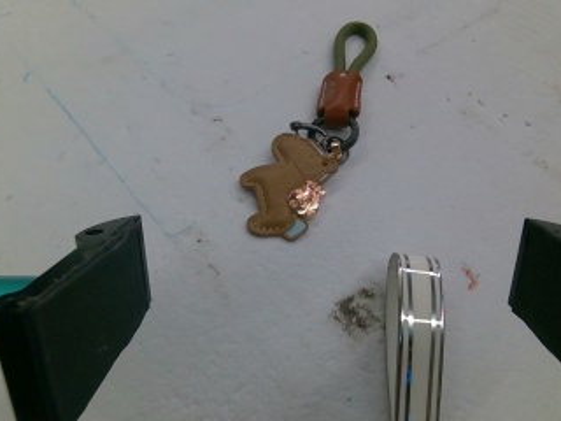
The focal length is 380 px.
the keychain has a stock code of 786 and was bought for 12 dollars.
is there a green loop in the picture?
yes, there is

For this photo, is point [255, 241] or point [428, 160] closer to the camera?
point [255, 241]

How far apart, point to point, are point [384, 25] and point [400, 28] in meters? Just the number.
0.012

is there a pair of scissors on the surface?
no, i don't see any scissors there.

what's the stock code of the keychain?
786

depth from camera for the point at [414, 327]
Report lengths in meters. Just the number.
0.134

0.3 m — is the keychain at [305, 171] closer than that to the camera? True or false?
True.

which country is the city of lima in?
peru

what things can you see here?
a brown keychain with a cord loop, a white and silver striped object, and black gripper jaws

